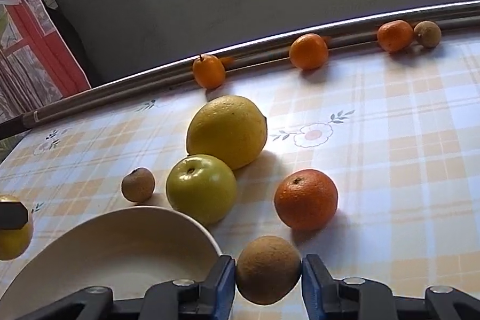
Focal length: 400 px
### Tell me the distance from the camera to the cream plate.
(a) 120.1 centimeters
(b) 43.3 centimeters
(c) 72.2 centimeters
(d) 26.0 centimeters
(d) 26.0 centimeters

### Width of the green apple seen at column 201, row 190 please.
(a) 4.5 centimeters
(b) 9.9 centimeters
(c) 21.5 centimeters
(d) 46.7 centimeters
(a) 4.5 centimeters

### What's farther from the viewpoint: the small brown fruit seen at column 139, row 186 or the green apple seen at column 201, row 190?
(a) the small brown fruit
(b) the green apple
(a) the small brown fruit

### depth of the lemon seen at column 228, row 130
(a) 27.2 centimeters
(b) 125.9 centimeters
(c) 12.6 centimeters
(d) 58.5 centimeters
(a) 27.2 centimeters

